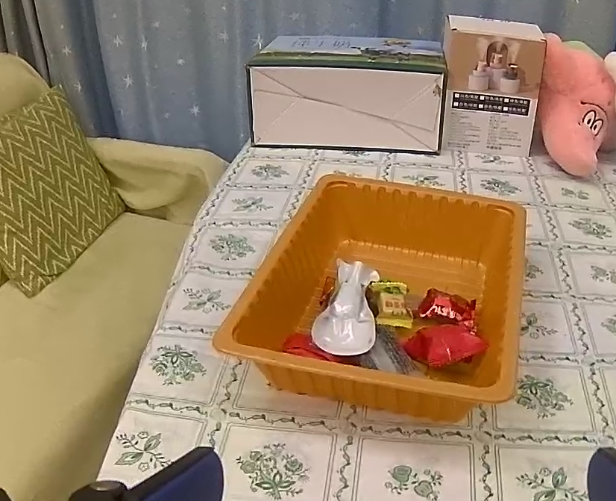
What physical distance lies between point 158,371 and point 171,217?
35.47 inches

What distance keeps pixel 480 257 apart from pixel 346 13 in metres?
0.686

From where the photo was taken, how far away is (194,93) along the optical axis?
1327mm

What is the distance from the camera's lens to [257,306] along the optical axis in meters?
0.433

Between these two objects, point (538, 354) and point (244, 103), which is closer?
point (538, 354)

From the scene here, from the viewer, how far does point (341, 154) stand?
776 mm

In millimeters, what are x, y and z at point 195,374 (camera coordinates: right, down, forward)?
(-96, 100, 450)

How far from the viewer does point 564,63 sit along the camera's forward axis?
0.698 m

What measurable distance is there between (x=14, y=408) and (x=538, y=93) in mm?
979

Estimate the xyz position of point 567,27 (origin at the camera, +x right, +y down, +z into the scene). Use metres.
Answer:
(0.423, -0.397, 0.826)

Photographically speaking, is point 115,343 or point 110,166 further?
point 110,166

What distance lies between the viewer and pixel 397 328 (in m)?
0.472

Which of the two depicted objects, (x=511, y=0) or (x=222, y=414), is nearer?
(x=222, y=414)

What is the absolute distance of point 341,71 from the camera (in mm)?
730

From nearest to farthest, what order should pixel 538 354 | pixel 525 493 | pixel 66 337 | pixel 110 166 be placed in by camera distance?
pixel 525 493
pixel 538 354
pixel 66 337
pixel 110 166

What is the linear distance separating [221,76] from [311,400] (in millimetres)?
1010

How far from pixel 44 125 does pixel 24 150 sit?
0.083 m

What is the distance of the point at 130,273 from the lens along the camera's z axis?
1.146m

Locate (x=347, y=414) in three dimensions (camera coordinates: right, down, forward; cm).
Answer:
(2.8, 12.3, 41.0)

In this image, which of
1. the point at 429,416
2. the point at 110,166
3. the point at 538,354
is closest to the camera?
the point at 429,416

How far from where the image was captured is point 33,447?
0.801 meters

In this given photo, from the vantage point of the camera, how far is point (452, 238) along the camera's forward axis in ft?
1.833

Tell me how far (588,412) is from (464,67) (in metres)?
0.501
